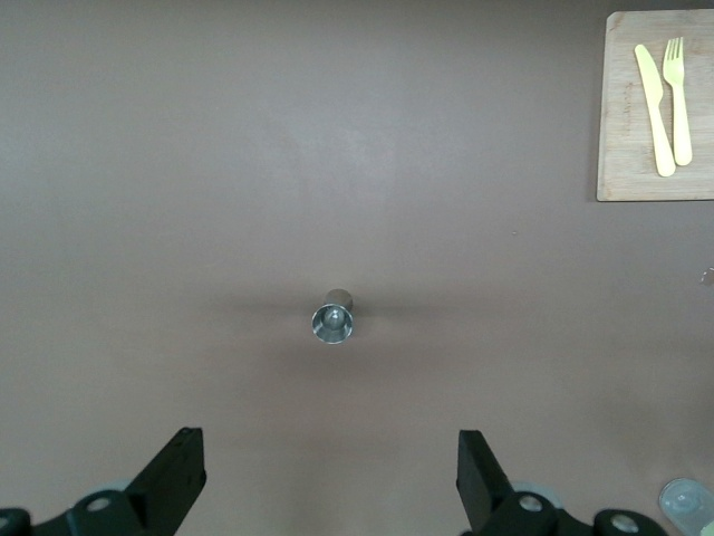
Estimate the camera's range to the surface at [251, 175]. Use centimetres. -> 58.9cm.
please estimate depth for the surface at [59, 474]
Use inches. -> 25.9in.
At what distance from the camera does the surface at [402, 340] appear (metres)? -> 0.627m.
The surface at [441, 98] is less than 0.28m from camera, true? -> No.
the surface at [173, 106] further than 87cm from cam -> No.
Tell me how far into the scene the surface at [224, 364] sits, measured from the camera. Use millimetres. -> 632mm.
